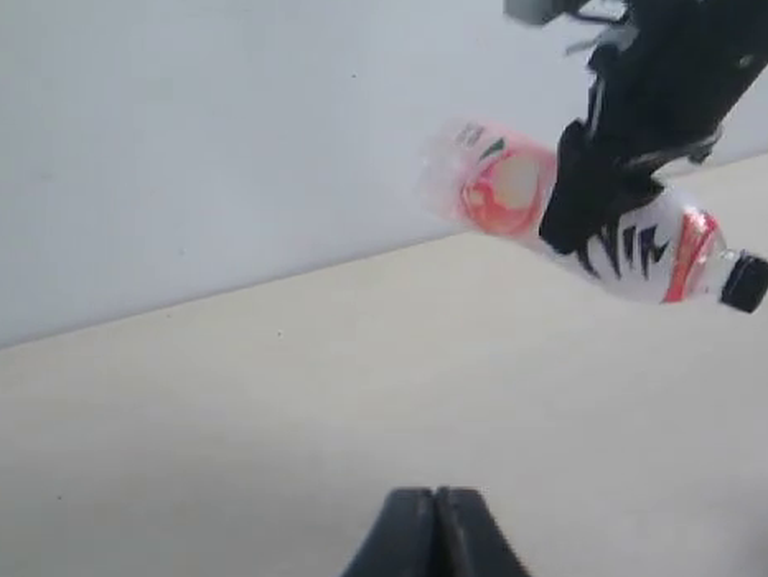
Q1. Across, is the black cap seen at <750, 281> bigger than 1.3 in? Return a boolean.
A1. False

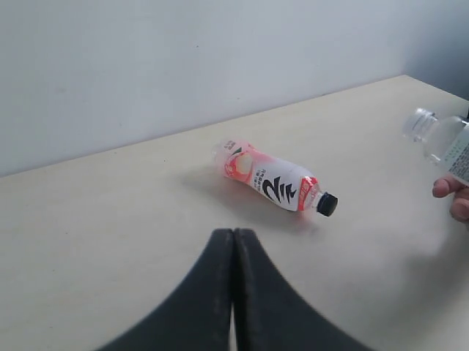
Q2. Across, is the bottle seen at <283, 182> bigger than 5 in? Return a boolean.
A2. False

